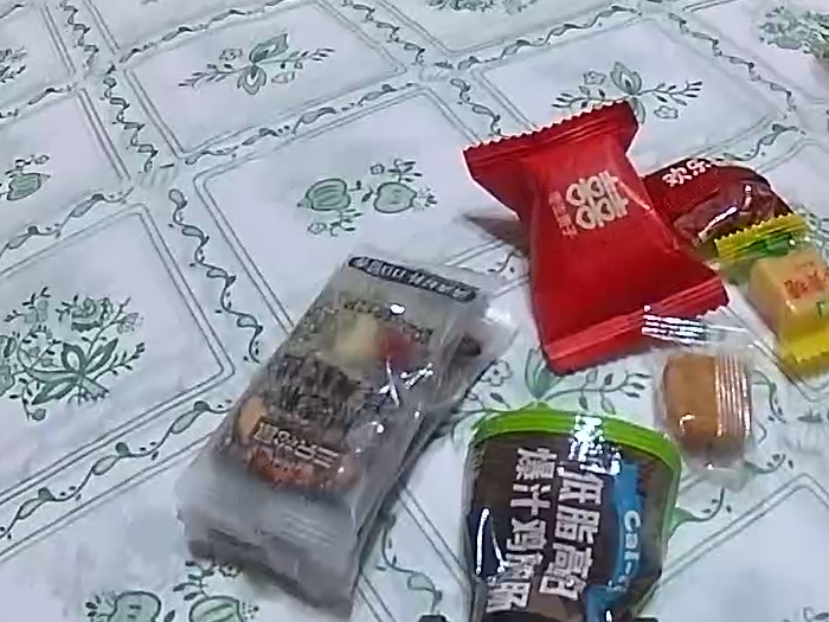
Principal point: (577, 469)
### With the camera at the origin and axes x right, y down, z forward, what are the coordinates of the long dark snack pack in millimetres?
[4, 18, 155]

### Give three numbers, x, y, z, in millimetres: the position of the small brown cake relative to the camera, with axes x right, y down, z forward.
[38, -5, 205]

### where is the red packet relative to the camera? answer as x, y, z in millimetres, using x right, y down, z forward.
[13, -47, 217]

